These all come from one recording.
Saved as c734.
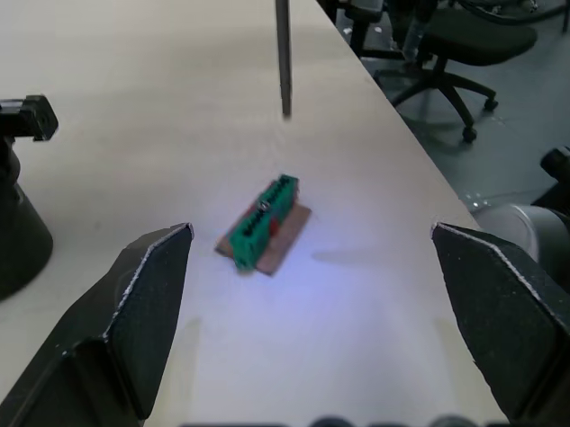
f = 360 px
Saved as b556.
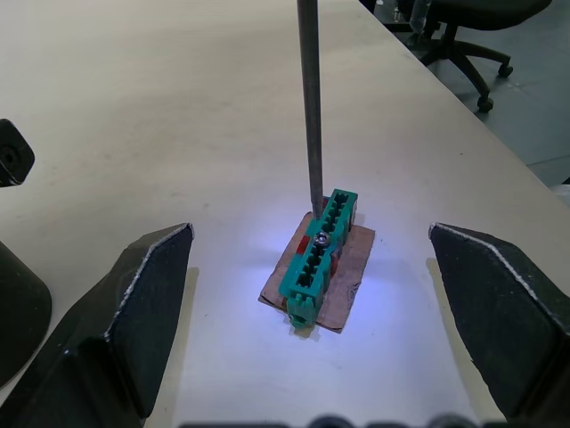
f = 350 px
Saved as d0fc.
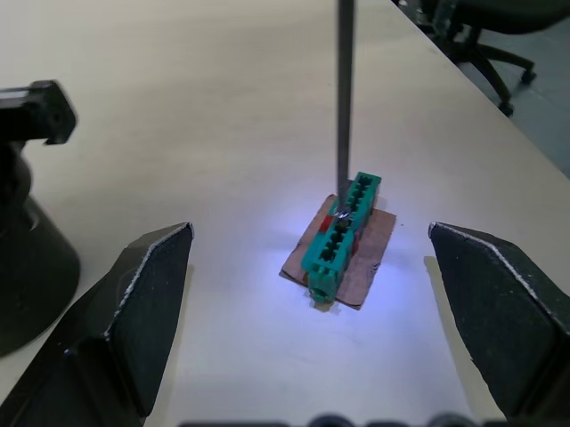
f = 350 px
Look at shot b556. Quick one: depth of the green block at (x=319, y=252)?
Somewhere near 103 mm.

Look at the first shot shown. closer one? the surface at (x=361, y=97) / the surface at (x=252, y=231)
The nearer one is the surface at (x=252, y=231).

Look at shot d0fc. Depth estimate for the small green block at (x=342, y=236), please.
The camera is 105 mm from the small green block at (x=342, y=236).

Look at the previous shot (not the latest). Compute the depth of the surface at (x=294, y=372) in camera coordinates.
Maybe 96 mm.

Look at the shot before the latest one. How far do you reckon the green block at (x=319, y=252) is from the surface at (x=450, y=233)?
The distance is about 35 mm.

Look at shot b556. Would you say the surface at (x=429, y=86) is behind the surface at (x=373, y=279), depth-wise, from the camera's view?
yes

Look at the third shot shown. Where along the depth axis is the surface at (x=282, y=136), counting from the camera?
It's about 160 mm away.

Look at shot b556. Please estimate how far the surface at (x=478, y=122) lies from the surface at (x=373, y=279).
Just about 106 mm.

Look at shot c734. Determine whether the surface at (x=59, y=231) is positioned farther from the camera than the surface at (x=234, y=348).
yes

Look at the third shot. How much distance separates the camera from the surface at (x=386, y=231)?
Somewhere near 120 mm.

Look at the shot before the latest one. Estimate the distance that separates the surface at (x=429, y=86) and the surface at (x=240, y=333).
Straight line: 167 mm.

